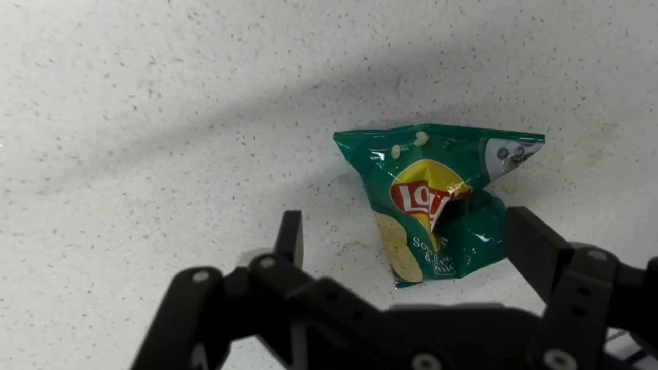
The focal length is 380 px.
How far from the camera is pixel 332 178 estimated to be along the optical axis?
280 mm

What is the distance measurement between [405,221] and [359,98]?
3.58 inches

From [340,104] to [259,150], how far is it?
6.4 centimetres

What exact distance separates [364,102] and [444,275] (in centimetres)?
13.4

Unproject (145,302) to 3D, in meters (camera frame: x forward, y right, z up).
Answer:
(0.278, -0.139, -0.091)

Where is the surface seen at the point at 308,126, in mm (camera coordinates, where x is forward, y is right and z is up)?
(261, -17, 38)

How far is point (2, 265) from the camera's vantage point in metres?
0.243

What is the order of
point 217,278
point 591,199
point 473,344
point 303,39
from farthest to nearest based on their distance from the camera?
point 591,199 → point 303,39 → point 217,278 → point 473,344

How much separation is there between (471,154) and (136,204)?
218 millimetres

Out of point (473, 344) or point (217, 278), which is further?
point (217, 278)

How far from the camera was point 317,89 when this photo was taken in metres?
0.253

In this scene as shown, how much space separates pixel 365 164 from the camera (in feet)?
0.804

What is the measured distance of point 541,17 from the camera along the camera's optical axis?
0.904 feet

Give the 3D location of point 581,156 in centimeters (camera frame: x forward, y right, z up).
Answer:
(33.4, 22.1, 2.1)

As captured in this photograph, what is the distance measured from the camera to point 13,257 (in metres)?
0.243

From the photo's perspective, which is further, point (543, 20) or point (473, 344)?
point (543, 20)

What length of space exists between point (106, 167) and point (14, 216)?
0.063 meters

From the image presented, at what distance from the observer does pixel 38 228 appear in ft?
0.789

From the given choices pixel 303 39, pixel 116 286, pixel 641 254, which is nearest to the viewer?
pixel 303 39

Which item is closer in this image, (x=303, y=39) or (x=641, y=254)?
(x=303, y=39)

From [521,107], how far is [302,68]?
179 mm

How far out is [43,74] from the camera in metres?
0.211

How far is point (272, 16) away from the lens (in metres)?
0.230
